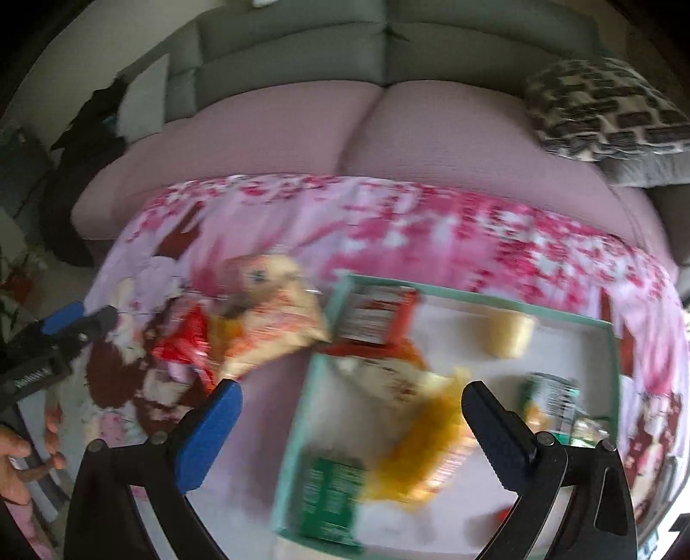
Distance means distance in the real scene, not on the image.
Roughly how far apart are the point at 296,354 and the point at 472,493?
0.651ft

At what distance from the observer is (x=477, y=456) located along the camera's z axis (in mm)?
171

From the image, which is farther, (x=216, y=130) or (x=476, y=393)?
(x=216, y=130)

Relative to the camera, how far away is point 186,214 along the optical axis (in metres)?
0.34

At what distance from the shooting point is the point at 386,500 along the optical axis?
16.7 centimetres

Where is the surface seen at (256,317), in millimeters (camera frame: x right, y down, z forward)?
(-69, 10, 190)

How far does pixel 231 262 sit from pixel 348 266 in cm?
11.8

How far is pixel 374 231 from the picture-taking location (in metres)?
0.28

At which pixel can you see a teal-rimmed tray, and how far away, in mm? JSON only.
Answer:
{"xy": [475, 296], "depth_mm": 208}

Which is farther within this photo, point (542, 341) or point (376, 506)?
point (542, 341)

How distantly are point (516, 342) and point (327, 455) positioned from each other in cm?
18.0

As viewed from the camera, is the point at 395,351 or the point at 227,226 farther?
the point at 227,226

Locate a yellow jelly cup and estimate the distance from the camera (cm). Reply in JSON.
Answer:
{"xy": [509, 334], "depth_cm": 18.6}

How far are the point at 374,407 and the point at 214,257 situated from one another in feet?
0.83

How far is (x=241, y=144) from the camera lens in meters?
0.45

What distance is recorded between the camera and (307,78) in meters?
0.61

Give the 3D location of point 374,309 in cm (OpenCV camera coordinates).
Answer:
(1.9, 0.4, 20.5)

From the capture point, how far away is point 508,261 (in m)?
0.24

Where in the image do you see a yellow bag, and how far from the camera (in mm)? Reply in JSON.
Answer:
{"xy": [427, 448], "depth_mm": 143}

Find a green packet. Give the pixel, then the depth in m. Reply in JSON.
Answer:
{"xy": [332, 496], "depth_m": 0.154}

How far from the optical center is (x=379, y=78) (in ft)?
1.99

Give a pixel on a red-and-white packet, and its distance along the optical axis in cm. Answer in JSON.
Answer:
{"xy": [375, 317], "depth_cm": 19.8}
